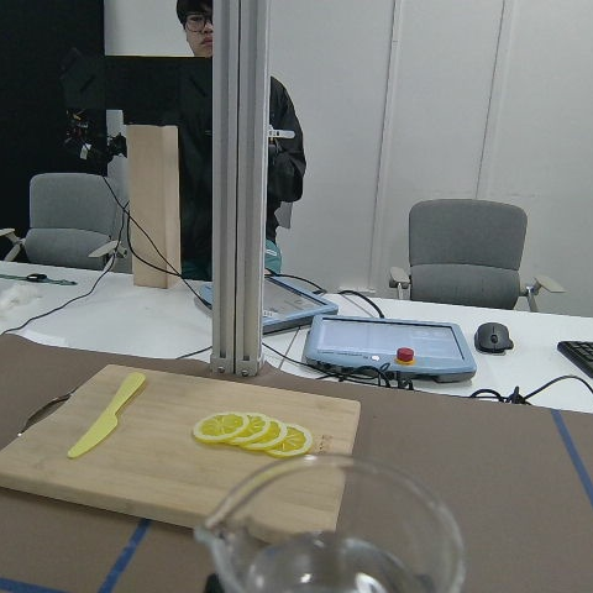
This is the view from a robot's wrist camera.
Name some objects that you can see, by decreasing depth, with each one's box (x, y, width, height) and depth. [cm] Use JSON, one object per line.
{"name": "gray office chair", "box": [389, 199, 176, 112], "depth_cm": 220.0}
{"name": "wooden block", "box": [127, 125, 53, 163], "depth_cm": 135.4}
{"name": "black computer mouse", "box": [474, 322, 40, 31], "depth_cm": 113.2}
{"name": "yellow knife", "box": [67, 372, 79, 86], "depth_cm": 60.4}
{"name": "lemon slice", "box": [226, 413, 46, 32], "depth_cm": 59.8}
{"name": "lemon slice", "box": [193, 411, 57, 33], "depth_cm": 59.8}
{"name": "lemon slice", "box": [241, 418, 47, 33], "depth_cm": 59.0}
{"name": "lemon slice", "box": [266, 424, 47, 33], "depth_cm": 58.6}

